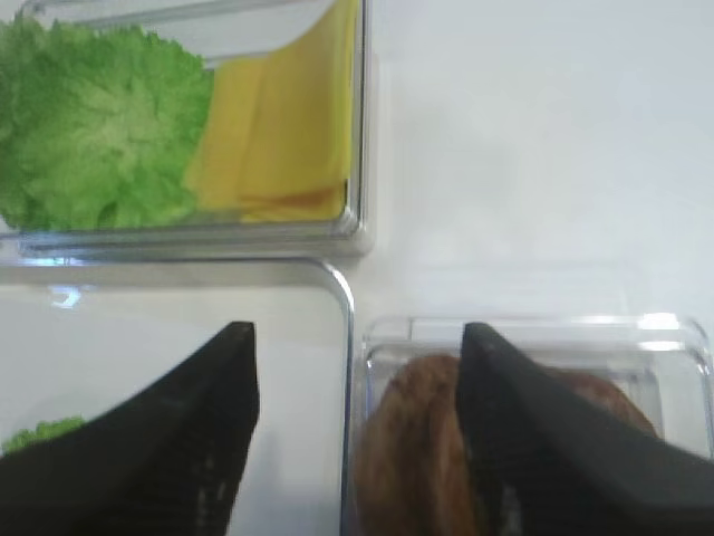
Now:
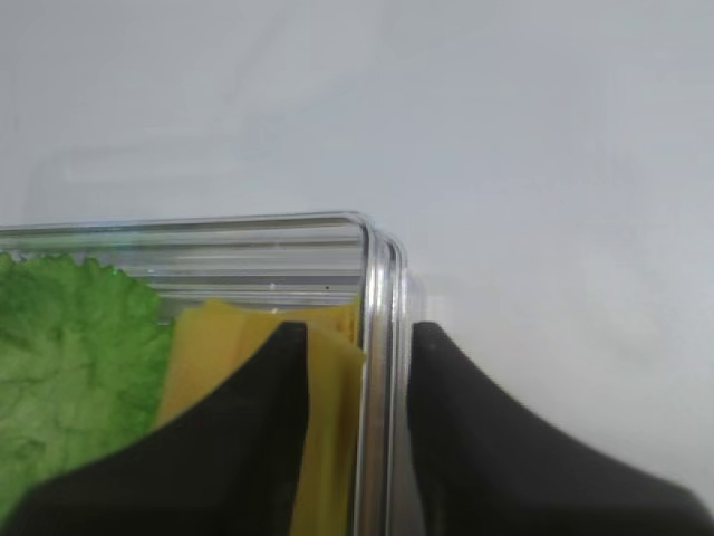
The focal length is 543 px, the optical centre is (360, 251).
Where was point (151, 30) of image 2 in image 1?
out of view
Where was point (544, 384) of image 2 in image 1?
[454, 100]
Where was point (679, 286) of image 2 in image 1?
[531, 36]
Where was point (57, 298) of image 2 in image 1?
[127, 60]
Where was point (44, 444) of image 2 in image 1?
[122, 151]
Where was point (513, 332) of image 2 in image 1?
[436, 74]
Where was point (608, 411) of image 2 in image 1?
[490, 108]
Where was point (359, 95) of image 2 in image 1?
out of view
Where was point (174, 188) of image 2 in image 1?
[198, 12]
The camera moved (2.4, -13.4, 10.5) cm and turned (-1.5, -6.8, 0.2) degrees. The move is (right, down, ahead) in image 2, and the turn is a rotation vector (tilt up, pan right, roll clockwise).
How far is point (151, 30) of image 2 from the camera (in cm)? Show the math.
Match in image 1: out of view, so can't triangulate
Depth ≈ 28.3 cm
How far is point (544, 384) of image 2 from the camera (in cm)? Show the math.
Match in image 1: (454, 100)
Lens distortion: small
Without the rotation = (454, 100) rotated by (1.5, 6.8, -0.2) degrees = (523, 80)
Parallax in y = 80 - 384 = -304 px
Pixels from centre = 80 - 251 = -171 px
Depth = (focal length · move down - pixels from centre · move ahead) / parallax = (543 · (-13.4) - (-171) · 10.5) / (-304) = (-7276.2 - (-1795.5)) / (-304) = -5480.7 / (-304) = 18.0 cm
